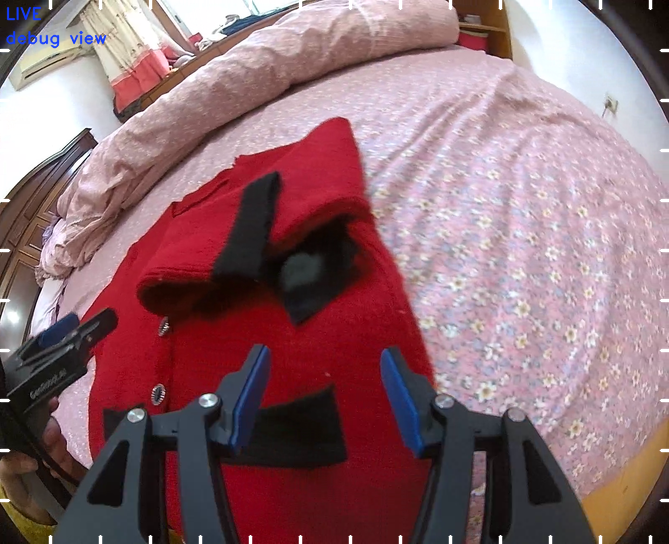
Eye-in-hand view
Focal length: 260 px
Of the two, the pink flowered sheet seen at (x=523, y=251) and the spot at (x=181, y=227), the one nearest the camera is the pink flowered sheet seen at (x=523, y=251).
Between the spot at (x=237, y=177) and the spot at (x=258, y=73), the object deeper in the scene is the spot at (x=258, y=73).
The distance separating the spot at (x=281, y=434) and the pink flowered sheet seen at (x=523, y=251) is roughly 19.2 cm.
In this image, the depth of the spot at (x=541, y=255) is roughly 12.4 cm.
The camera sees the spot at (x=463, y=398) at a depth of 11.4 cm.
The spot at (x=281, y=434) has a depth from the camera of 13.3 cm.
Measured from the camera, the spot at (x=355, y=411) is 12.5 cm away.
